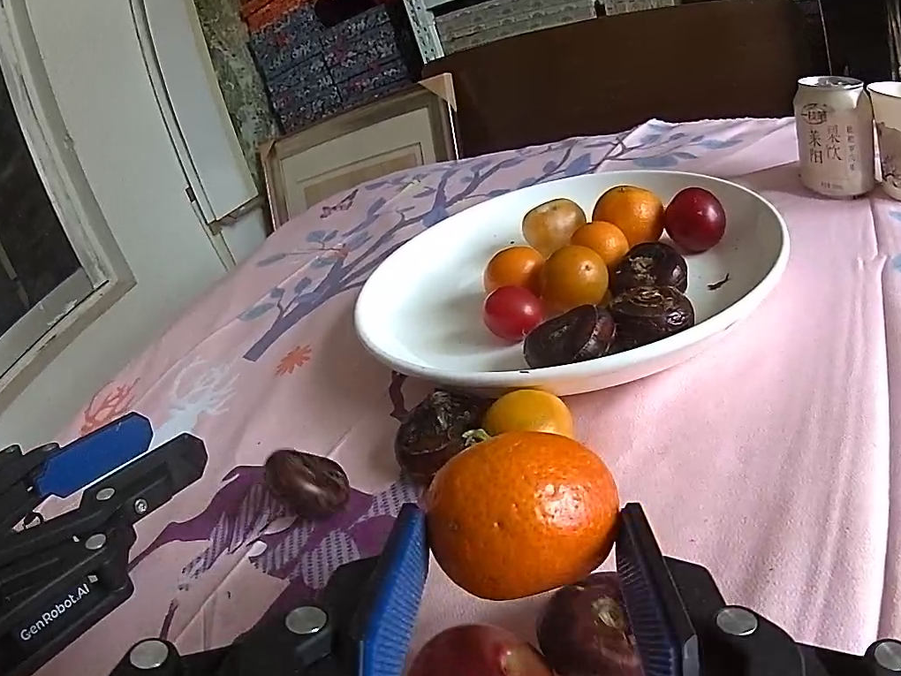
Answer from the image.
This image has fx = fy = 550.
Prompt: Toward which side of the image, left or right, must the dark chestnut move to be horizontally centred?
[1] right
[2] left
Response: 2

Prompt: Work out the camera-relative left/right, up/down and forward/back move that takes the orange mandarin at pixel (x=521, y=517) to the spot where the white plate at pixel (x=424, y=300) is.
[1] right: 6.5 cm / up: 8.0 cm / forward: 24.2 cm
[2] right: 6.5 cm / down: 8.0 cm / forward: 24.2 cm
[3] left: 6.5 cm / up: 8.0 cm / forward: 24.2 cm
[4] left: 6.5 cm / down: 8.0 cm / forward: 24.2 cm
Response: 3

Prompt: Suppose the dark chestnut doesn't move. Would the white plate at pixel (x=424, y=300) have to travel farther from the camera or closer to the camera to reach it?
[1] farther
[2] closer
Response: 2

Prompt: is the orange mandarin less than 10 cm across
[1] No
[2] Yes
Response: 2

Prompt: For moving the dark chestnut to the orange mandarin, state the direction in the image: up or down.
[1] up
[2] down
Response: 1

